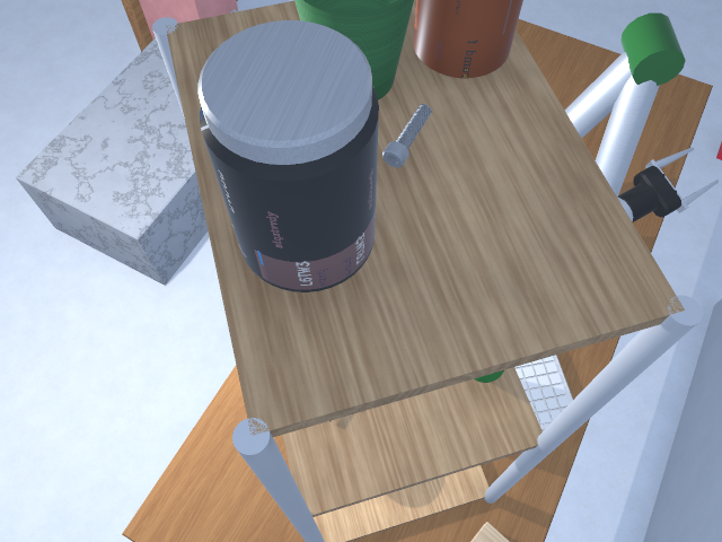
Q: Depth reading at the point at (165,88)? Report lengths in inches. Just the number.
A: 76.9
Q: What's the straight distance from the bolt at (406,138) over to the jar at (295,150)? Report lengths in inches. Just the number.
A: 6.6
Q: I need to know if the jar at (295,150) is closer than 20 in to the camera.
A: Yes
Q: Estimate the distance that separates the point at (648,495) and the point at (599,154). Report lengths in inches. Just the number.
A: 42.5
Q: From the camera, how far is the bolt at (406,138)? Report lengths in inches. Just the number.
A: 16.3
Q: What's the depth to the point at (599,154)? Report lengths in inches. Just the number.
A: 38.0
Q: Who's farther from the camera here, the point at (648,495) or the point at (337,281)?
A: point at (648,495)
Q: Work out how far the point at (165,88) is from the point at (91,350). Report lengths in inches. Just the number.
A: 32.6
